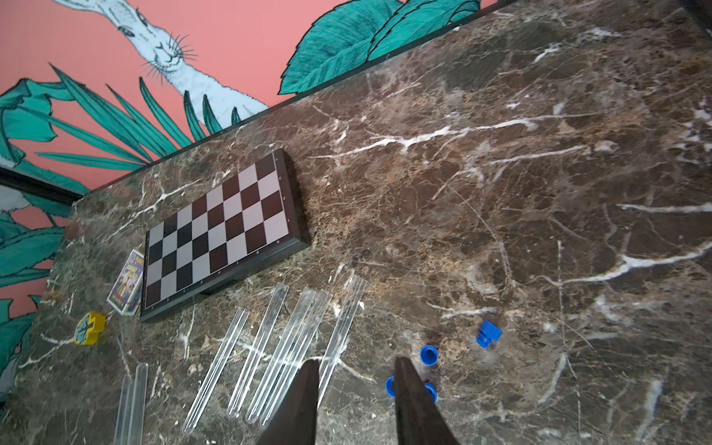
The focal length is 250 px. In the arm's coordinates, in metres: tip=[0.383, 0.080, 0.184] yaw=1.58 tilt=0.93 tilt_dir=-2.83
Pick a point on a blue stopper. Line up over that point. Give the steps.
Blue stopper: at (428, 353)
Where the gripper would land: (416, 356)
Offset right in the picture ≈ 0.010 m
Offset up in the picture ≈ 0.003 m
Picture right, in the arm's axes = (cos(yaw), sin(yaw)) = (cos(1.58), sin(1.58)) = (-0.009, 1.000)
Picture up, in the arm's axes = (-sin(yaw), cos(yaw)) = (-1.000, -0.009)
Move = offset right * picture right + offset up * picture up = 0.010 * (-0.009, 1.000) + 0.003 * (-1.000, -0.009) = (-0.003, 0.010) m
Goal = tip + move = (0.383, 0.080) + (-0.003, 0.010) = (0.380, 0.090) m
Length of the move = sqrt((-0.003)^2 + 0.010^2) = 0.010 m
Lined up already (within 0.02 m)? 0.010 < 0.02, so yes
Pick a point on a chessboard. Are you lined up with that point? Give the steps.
Chessboard: at (241, 227)
Where the gripper would land: (416, 356)
Offset right in the picture ≈ -0.221 m
Offset up in the picture ≈ 0.143 m
Picture right, in the arm's axes = (cos(yaw), sin(yaw)) = (cos(1.58), sin(1.58)) = (-0.009, 1.000)
Picture up, in the arm's axes = (-sin(yaw), cos(yaw)) = (-1.000, -0.009)
Move = offset right * picture right + offset up * picture up = -0.221 * (-0.009, 1.000) + 0.143 * (-1.000, -0.009) = (-0.141, -0.222) m
Goal = tip + move = (0.383, 0.080) + (-0.141, -0.222) = (0.242, -0.142) m
Length of the move = sqrt((-0.141)^2 + (-0.222)^2) = 0.263 m
Lined up (within 0.02 m)? 0.263 >= 0.02, so no
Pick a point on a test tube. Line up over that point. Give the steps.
Test tube: at (241, 390)
Where the gripper would land: (416, 356)
Offset right in the picture ≈ -0.215 m
Offset up in the picture ≈ -0.041 m
Picture right, in the arm's axes = (cos(yaw), sin(yaw)) = (cos(1.58), sin(1.58)) = (-0.009, 1.000)
Picture up, in the arm's axes = (-sin(yaw), cos(yaw)) = (-1.000, -0.009)
Move = offset right * picture right + offset up * picture up = -0.215 * (-0.009, 1.000) + (-0.041) * (-1.000, -0.009) = (0.043, -0.215) m
Goal = tip + move = (0.383, 0.080) + (0.043, -0.215) = (0.426, -0.135) m
Length of the move = sqrt(0.043^2 + (-0.215)^2) = 0.219 m
Lined up already (within 0.02 m)? 0.219 >= 0.02, so no
